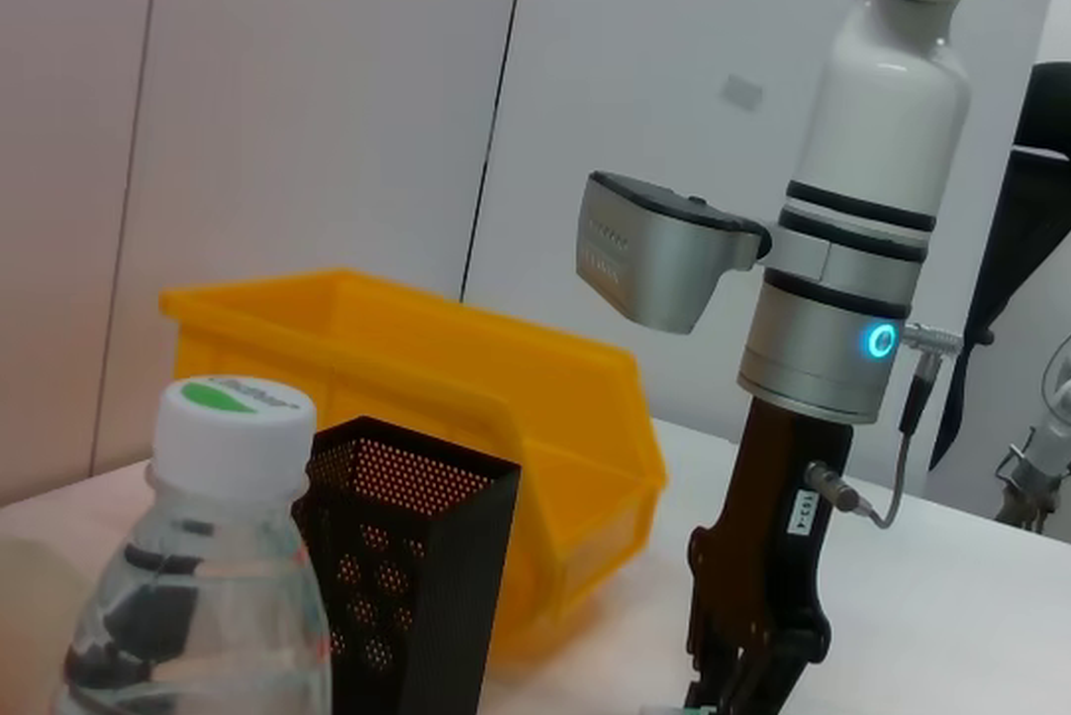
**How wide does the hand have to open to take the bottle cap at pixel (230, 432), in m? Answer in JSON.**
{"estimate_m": 0.030}

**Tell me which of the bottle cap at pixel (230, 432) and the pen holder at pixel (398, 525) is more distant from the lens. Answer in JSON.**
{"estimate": "pen holder"}

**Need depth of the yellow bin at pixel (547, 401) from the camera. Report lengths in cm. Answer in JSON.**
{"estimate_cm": 63.0}

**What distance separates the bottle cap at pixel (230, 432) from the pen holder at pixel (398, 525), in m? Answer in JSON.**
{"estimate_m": 0.156}

